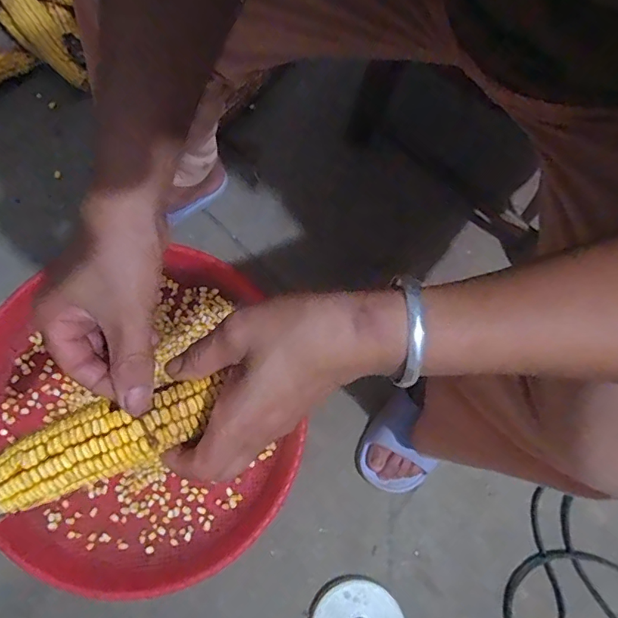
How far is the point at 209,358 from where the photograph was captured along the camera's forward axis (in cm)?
27.1

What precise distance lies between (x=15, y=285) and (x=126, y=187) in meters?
0.568

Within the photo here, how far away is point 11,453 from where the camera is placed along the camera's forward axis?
262 mm

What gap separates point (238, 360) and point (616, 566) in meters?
0.751

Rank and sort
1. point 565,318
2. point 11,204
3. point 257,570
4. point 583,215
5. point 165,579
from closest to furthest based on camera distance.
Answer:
point 565,318 → point 583,215 → point 165,579 → point 257,570 → point 11,204

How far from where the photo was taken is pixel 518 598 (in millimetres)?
693

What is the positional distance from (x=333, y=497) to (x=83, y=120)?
72.7 centimetres

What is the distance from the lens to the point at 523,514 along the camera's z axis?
715mm

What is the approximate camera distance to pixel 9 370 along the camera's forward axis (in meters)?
0.660

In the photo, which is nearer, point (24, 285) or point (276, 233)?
point (24, 285)

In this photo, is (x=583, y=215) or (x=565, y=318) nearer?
(x=565, y=318)

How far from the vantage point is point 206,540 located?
63.4cm

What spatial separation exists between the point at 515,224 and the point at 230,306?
45.0 centimetres

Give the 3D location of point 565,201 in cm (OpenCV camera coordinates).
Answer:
(20.1, -8.5, 39.8)

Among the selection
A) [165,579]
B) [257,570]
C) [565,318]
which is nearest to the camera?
[565,318]

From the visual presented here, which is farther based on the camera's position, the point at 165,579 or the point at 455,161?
the point at 455,161

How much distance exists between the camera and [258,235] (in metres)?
0.775

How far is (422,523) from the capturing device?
2.290 ft

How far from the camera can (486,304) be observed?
0.245 m

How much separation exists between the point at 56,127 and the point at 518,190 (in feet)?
2.569

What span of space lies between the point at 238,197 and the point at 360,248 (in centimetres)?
22.0

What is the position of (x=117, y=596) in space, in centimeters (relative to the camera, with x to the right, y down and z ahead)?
(-24.5, 36.7, 58.0)

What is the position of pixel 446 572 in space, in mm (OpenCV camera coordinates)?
(190, 371, 687)
